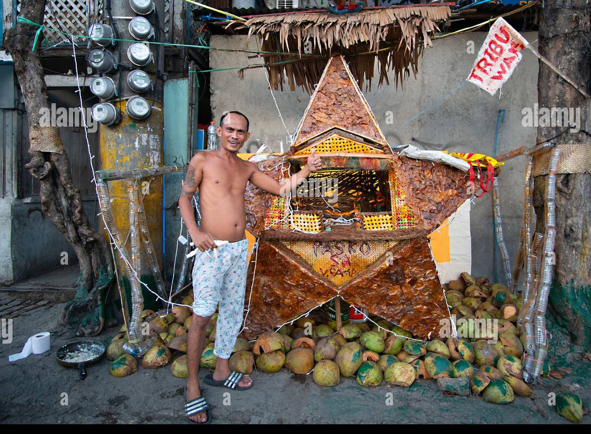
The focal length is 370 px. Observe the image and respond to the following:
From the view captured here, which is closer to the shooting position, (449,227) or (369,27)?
(369,27)

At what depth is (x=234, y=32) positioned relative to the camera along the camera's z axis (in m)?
6.05

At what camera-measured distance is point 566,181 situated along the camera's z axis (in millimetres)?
3855

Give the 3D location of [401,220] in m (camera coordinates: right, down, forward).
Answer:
(1.12, 0.04, 3.88)

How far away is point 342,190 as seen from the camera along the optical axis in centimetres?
597

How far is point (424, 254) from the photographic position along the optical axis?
3.77 m

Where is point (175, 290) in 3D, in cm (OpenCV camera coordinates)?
(-180, 110, 567)

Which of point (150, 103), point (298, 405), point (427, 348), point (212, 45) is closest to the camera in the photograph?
point (298, 405)

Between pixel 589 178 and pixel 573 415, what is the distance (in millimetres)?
2421

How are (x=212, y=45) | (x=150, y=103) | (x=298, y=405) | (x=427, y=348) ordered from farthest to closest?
(x=212, y=45)
(x=150, y=103)
(x=427, y=348)
(x=298, y=405)

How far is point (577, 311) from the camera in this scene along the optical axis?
3.77 meters

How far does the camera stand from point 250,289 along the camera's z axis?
4014mm

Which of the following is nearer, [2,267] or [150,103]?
[150,103]

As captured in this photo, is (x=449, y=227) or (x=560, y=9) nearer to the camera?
(x=560, y=9)

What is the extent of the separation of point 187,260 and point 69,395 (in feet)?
7.24

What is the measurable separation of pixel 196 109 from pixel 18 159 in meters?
3.28

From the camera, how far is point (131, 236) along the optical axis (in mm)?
3985

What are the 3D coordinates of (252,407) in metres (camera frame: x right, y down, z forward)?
(-0.35, 1.57, 3.10)

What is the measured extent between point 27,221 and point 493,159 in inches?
295

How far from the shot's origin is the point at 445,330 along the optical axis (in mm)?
3825

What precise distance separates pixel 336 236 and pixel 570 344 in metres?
2.69

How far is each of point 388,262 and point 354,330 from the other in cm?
84

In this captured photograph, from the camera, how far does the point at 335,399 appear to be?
3.20 metres
